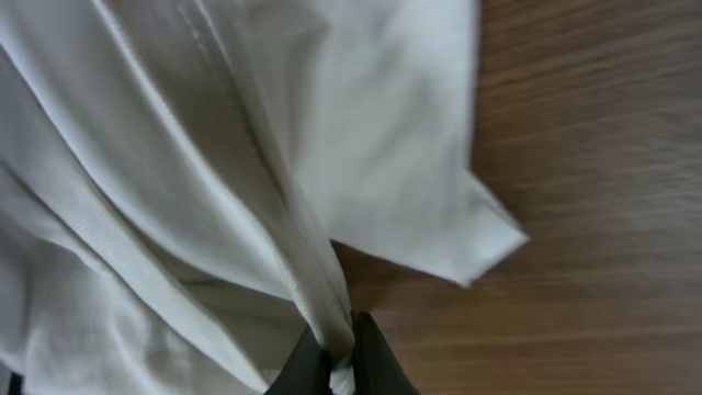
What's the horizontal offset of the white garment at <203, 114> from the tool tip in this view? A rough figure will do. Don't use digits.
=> four centimetres to the left
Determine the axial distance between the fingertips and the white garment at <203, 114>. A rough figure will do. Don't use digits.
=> four centimetres
